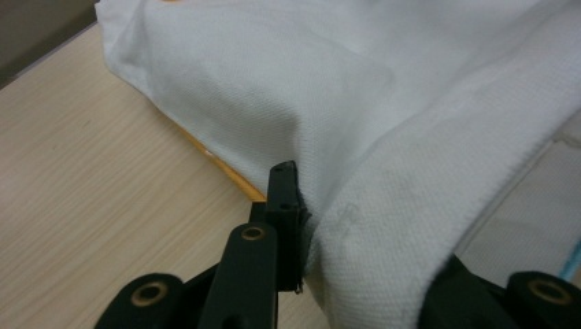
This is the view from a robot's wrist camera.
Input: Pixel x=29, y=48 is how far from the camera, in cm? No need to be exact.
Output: 123 centimetres.
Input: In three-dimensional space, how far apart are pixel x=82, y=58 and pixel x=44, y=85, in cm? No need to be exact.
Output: 5 centimetres.
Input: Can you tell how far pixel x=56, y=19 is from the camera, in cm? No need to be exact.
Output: 123 centimetres.
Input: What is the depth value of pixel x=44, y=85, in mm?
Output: 322 millimetres.
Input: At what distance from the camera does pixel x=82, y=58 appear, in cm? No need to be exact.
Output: 33 centimetres.
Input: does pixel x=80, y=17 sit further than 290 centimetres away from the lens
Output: No.
